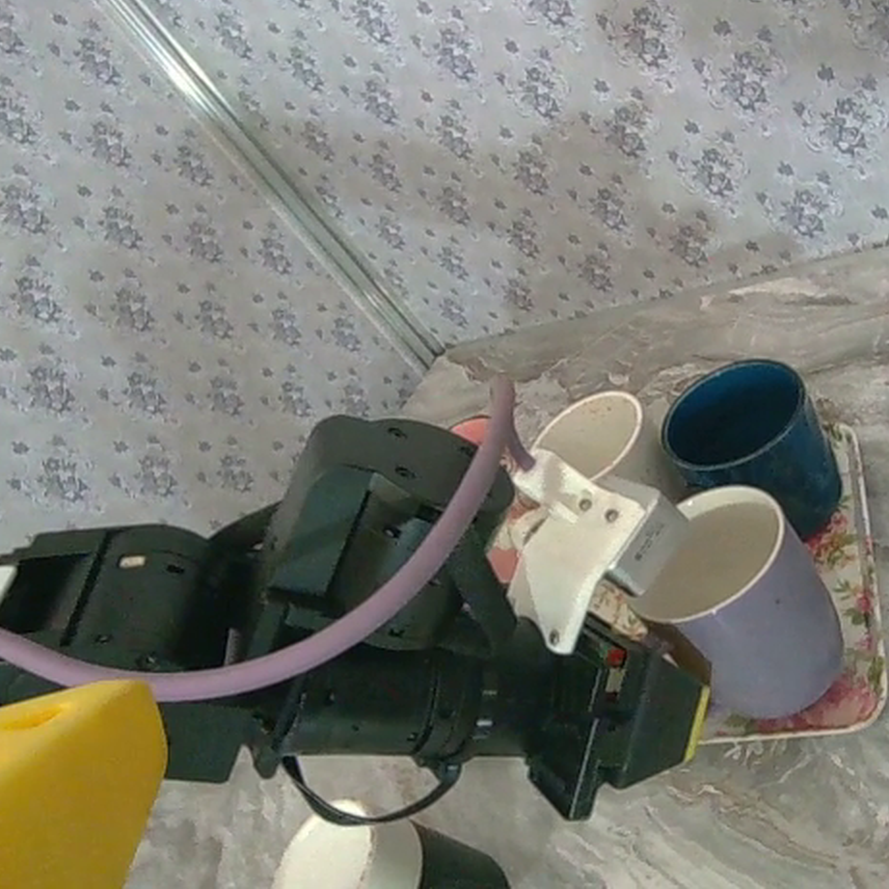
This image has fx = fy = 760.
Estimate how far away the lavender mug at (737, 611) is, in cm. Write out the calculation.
Real size ≈ 6.8 cm
Edge pixels: (696, 648), (807, 549)
Apparent size = √((807 - 696)² + (648 - 549)²) = 149 px
Depth = focal length × real size / apparent size = 760 × 6.8 / 149 = 34.7 cm
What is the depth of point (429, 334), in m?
1.02
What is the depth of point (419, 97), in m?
0.74
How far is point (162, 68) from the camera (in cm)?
81.7
